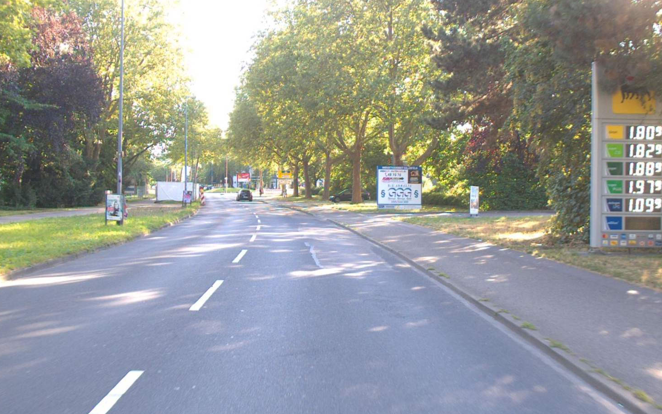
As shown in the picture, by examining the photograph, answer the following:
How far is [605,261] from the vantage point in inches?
564

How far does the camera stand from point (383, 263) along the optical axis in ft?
51.6

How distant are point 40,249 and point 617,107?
13.4m

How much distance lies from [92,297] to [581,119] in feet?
40.7

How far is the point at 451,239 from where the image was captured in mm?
22541

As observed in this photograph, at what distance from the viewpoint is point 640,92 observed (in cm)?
1598

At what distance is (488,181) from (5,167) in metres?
30.9

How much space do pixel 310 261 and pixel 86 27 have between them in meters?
44.6

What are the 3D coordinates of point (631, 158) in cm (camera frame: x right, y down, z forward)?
(641, -98, 1550)

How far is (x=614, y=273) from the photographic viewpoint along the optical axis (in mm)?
12740

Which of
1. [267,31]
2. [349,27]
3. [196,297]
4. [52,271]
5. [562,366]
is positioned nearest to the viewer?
[562,366]

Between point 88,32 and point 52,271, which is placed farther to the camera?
point 88,32

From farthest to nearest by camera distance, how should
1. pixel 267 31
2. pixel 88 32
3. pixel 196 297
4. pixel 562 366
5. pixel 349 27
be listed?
pixel 267 31
pixel 88 32
pixel 349 27
pixel 196 297
pixel 562 366

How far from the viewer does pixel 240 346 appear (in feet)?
23.5

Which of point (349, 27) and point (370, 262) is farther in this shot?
point (349, 27)

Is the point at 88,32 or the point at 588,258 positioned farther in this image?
the point at 88,32

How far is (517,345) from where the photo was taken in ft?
24.6

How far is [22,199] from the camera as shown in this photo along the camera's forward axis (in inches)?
1914

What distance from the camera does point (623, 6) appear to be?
1217 cm

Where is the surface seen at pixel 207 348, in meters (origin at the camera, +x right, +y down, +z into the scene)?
(-1.17, 1.29, 7.05)

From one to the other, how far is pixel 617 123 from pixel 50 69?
132 ft

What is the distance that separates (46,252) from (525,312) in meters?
11.3

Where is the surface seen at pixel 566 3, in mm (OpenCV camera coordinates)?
(4628, -3810, 14246)
